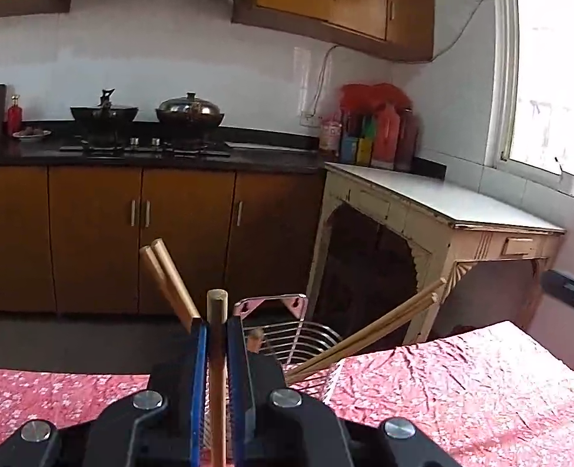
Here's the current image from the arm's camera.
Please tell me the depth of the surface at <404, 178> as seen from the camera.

Approximately 1.53 m.

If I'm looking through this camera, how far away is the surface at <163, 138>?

Depth: 1.55 m.

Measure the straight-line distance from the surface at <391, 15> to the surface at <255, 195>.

About 1.27 m, straight-line.

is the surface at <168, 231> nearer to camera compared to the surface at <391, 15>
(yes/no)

yes

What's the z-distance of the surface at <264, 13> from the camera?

The depth is 1.52 m.

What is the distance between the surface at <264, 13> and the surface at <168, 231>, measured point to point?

1.13 m

